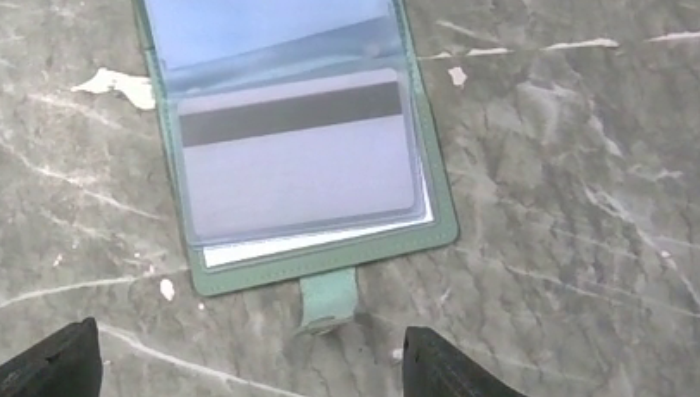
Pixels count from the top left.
Question: the camera and the surface at column 550, row 16 more than 6.8 in apart?
Answer: yes

Question: How far off is the surface at column 533, row 292 from the surface at column 550, row 16? A rough figure will do.
Answer: That's roughly 4 in.

Question: What's the distance to the surface at column 645, row 142 from the camera position? A rough figure will do.
Answer: Close to 12 in.

Question: Tell me how far into the scene the surface at column 316, row 138 sits, measured from the camera. A rough figure will do.
Answer: Estimated at 11 in.

